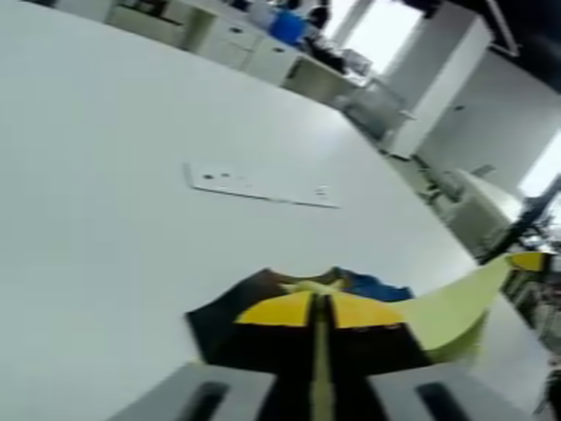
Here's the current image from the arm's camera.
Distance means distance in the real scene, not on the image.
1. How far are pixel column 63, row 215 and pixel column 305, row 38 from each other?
about 269 cm
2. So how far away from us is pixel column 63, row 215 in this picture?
about 25 cm
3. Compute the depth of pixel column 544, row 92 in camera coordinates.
about 309 cm
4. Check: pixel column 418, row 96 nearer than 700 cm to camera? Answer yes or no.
yes
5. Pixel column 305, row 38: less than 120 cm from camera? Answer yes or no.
no
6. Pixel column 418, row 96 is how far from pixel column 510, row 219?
about 259 cm
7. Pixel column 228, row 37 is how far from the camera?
about 190 cm
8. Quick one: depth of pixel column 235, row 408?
about 6 cm
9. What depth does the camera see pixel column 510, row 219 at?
about 166 cm
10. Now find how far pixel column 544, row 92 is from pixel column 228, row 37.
about 458 cm
